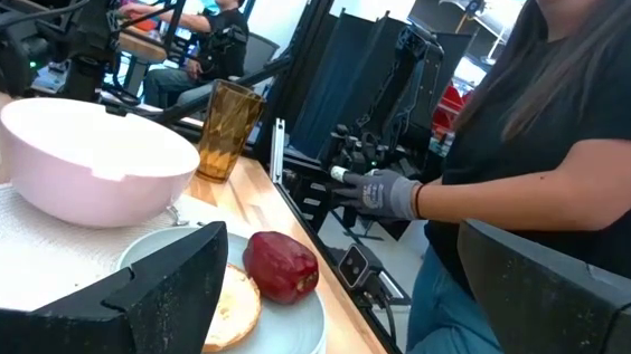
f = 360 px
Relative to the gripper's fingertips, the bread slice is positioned 73 millimeters left, 159 millimeters down and 148 millimeters forward.
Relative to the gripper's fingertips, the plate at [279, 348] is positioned 39 millimeters left, 198 millimeters down and 150 millimeters forward.
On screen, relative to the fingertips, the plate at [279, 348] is lower.
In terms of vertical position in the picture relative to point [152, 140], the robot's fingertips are further down.
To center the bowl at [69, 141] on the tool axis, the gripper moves 282 millimeters left and 47 millimeters down.
